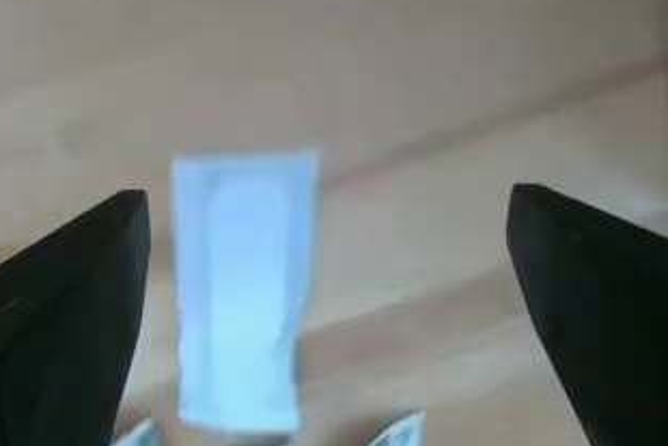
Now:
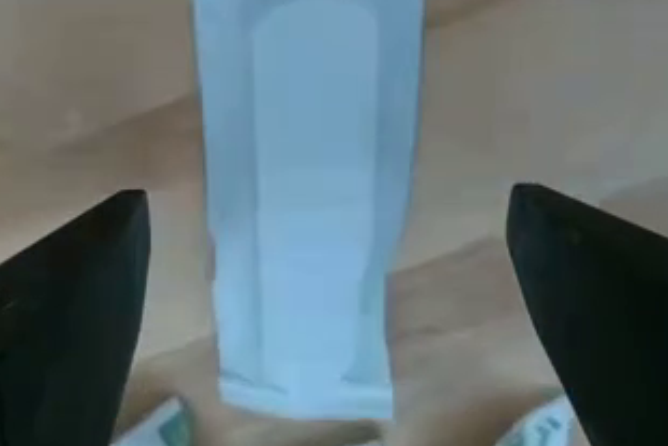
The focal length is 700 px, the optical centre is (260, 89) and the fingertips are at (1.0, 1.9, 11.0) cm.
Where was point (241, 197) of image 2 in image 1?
[200, 292]
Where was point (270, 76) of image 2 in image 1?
[220, 222]
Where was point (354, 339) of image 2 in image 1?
[272, 378]
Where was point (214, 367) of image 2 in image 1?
[176, 399]
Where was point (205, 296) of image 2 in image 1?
[173, 352]
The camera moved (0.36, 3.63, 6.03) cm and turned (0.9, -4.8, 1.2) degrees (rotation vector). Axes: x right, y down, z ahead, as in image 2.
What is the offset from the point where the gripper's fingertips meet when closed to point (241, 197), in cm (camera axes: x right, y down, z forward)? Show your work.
Same point in image 1: (200, 292)
Lens distortion: small
Corrected for the turn = (200, 292) rotated by (-0.9, 4.8, -1.2) degrees = (263, 304)
Disparity in y = 304 − 197 = 107 px
Pixels from centre = 304 − 89 = 215 px
Depth = (focal length × move down − pixels from centre × move ahead) / disparity = (700 × 3.63 − 215 × 6.03) / 107 = (2541 − 1296.45) / 107 = 1244.55 / 107 = 11.6 cm
Right of the camera = (x − centre x) × depth / focal length = (241 − 260) × 11.6 / 700 = -0.3 cm
Down from the camera = (y − centre y) × depth / focal length = (197 − 89) × 11.6 / 700 = 1.8 cm
Offset = (right, down, depth) − fingertips = (-0.3, 1.8, 11.6) − (1.0, 1.9, 11.0) = (-1.3, -0.1, 0.6) cm
If I closed now, would that point be between the fingertips? maybe
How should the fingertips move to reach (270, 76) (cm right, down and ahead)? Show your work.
Same point in image 1: (220, 222)
Lens distortion: small
Corrected for the turn = (220, 222) rotated by (-0.9, 4.8, -1.2) degrees = (282, 233)
Disparity in y = 233 − 76 = 157 px
Pixels from centre = 233 − 89 = 144 px
Depth = (focal length × move down − pixels from centre × move ahead) / disparity = (700 × 3.63 − 144 × 6.03) / 157 = (2541 − 868.32) / 157 = 1672.68 / 157 = 10.7 cm
Right of the camera = (x − centre x) × depth / focal length = (270 − 260) × 10.7 / 700 = 0.2 cm
Down from the camera = (y − centre y) × depth / focal length = (76 − 89) × 10.7 / 700 = -0.2 cm
Offset = (right, down, depth) − fingertips = (0.2, -0.2, 10.7) − (1.0, 1.9, 11.0) = (-0.8, -2.1, -0.3) cm
If I closed now, would that point be between the fingertips? no
